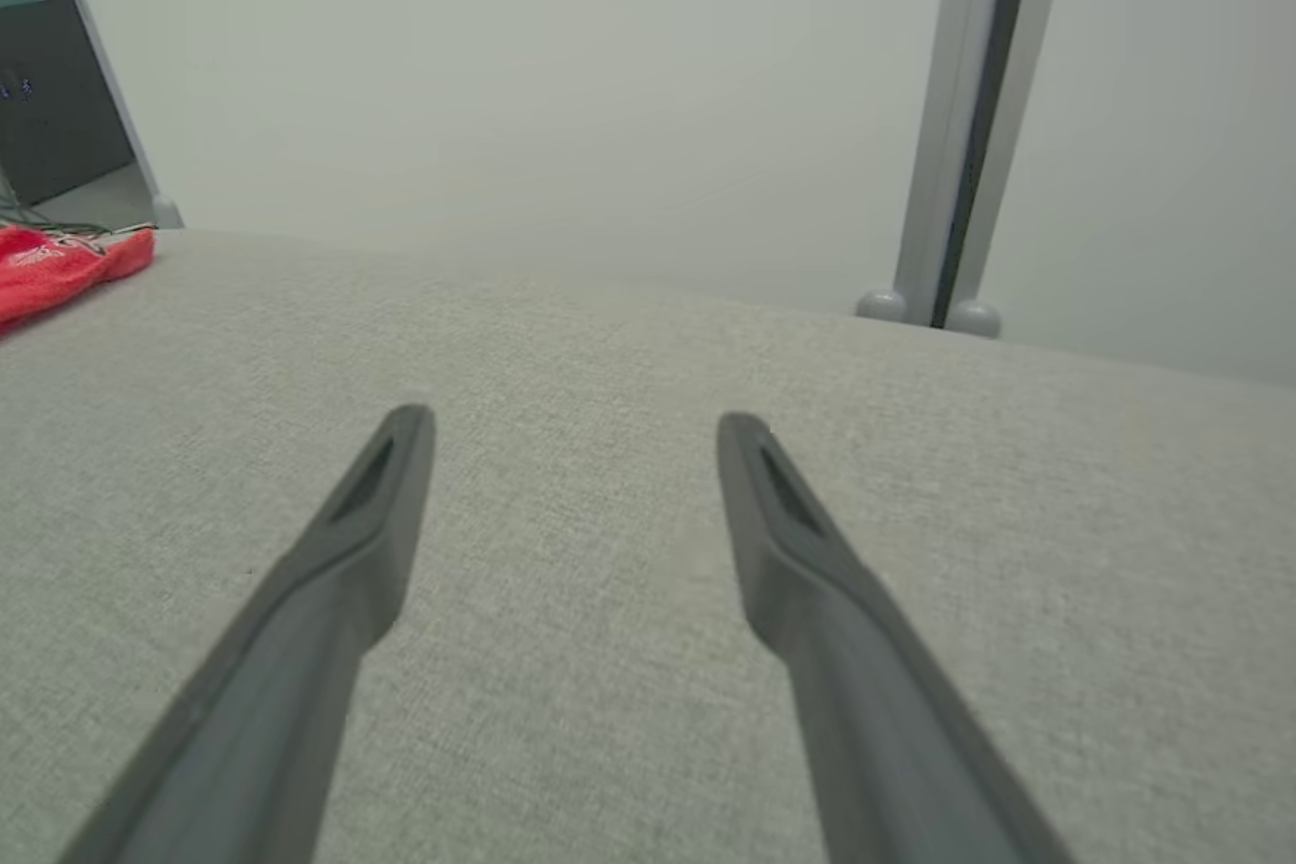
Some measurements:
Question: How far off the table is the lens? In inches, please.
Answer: Around 6.4in

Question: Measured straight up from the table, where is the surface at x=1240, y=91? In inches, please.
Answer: Around 1.5in

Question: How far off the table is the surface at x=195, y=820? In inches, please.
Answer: Around 4.2in

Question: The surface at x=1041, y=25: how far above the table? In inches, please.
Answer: Around 2.9in

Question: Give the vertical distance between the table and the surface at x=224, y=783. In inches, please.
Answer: Around 4.2in

